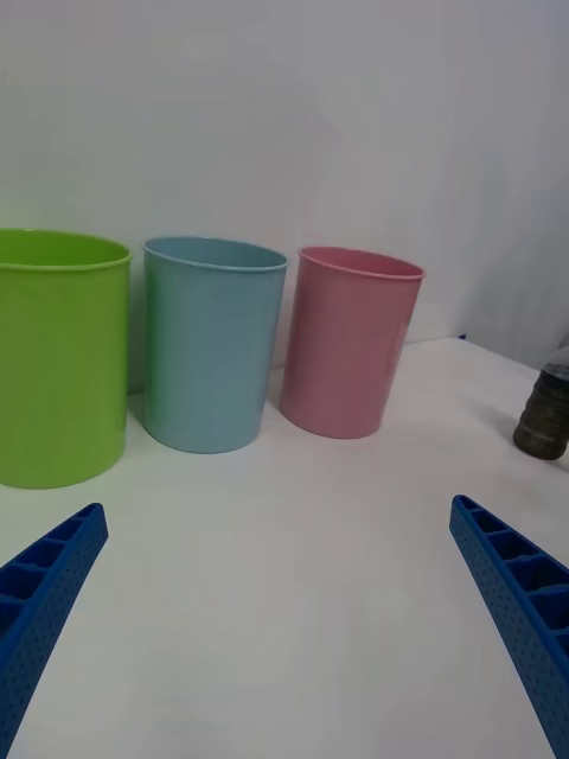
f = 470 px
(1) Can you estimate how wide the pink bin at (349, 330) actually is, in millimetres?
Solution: Maybe 136 mm.
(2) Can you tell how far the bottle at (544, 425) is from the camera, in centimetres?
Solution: It's roughly 59.7 cm from the lens.
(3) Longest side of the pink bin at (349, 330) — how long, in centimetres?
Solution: Maybe 25.6 cm.
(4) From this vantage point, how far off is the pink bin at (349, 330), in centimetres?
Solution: I'd say 53.2 cm.
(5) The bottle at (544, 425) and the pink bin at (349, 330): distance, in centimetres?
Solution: Approximately 29.4 cm.
